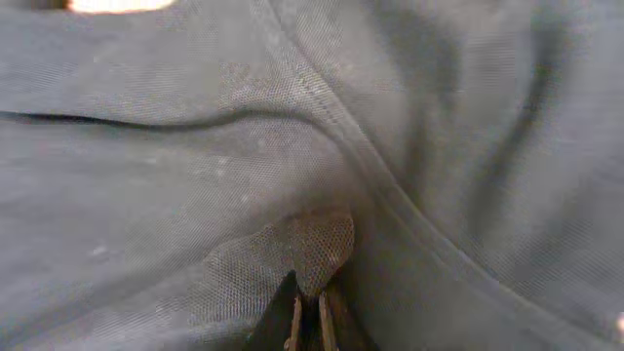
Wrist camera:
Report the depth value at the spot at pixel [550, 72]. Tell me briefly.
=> Roughly 12 cm from the viewpoint.
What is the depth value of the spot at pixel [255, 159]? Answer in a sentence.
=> The depth is 13 cm.
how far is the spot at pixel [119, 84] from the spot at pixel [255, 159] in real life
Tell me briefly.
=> About 7 cm.
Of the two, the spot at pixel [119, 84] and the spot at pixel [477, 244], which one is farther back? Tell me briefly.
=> Farther: the spot at pixel [119, 84]
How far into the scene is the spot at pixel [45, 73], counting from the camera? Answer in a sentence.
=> I'd estimate 14 cm.
